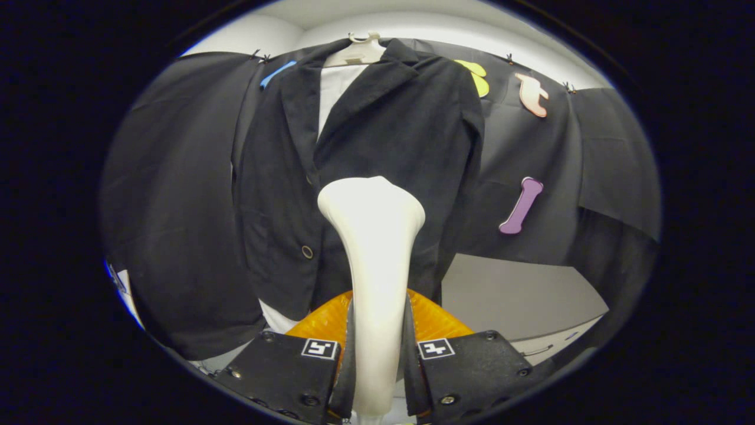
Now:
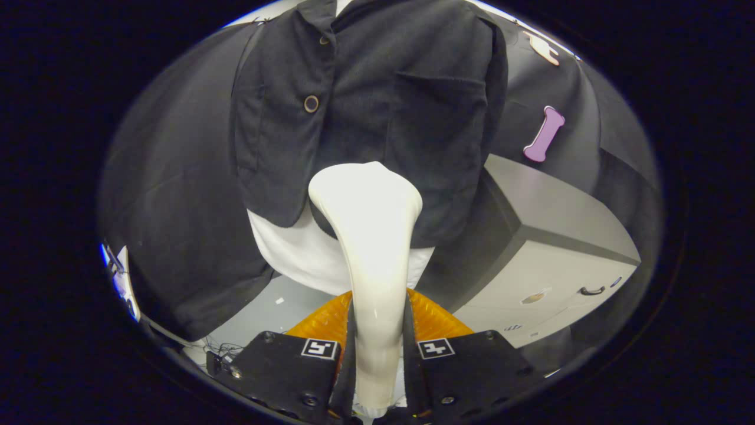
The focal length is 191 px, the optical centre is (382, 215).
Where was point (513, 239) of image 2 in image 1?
hidden
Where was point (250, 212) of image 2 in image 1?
[260, 300]
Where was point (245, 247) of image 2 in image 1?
[240, 299]
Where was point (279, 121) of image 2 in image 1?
[283, 253]
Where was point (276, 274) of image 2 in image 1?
[267, 324]
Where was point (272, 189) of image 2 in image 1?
[281, 295]
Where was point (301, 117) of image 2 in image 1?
[300, 256]
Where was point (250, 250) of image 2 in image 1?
[245, 302]
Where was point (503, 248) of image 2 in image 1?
hidden
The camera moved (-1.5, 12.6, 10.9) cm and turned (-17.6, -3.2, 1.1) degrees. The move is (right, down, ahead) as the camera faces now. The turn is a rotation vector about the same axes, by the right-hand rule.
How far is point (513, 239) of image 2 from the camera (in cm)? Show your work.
Same point in image 1: hidden, so can't triangulate
Depth ≈ 14.0 cm
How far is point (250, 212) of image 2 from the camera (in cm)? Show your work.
Same point in image 1: (260, 300)
Lens distortion: too large to triangulate
Depth ≈ 29.5 cm
